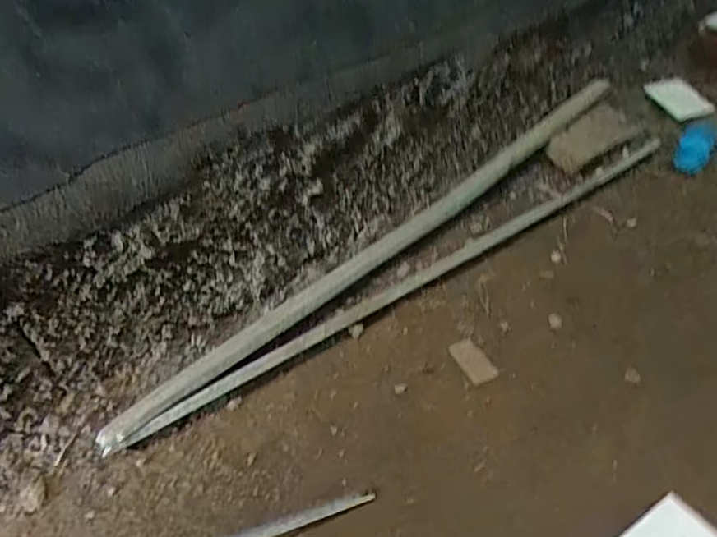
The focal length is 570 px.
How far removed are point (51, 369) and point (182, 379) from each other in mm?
146

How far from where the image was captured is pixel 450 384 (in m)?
0.734

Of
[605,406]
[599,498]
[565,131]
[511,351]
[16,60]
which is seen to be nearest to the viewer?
[16,60]

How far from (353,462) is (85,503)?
11.86 inches

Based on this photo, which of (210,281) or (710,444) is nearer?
(710,444)

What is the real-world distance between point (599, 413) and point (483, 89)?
52.3 cm

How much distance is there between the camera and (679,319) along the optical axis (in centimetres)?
77.8

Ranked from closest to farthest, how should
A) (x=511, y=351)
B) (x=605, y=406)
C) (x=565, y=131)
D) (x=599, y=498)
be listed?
1. (x=599, y=498)
2. (x=605, y=406)
3. (x=511, y=351)
4. (x=565, y=131)

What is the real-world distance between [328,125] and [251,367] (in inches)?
12.88

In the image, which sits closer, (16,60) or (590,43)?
(16,60)

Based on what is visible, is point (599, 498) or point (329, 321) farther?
point (329, 321)

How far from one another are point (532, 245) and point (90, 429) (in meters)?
0.676

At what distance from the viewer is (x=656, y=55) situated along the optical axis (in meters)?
1.227

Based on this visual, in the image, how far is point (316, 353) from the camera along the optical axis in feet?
2.546

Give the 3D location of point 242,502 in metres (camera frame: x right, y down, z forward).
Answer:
(-0.129, 0.260, 0.638)

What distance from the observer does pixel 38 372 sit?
65.3 cm

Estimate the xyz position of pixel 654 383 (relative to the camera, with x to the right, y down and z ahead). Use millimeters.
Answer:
(368, 143, 714)

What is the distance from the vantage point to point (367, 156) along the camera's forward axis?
818 millimetres

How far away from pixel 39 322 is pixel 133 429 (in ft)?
0.526

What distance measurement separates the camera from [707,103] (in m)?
1.180

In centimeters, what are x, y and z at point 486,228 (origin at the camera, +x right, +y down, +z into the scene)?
(21.7, -6.8, 97.4)

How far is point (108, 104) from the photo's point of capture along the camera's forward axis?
0.566 m

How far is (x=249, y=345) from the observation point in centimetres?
74.4
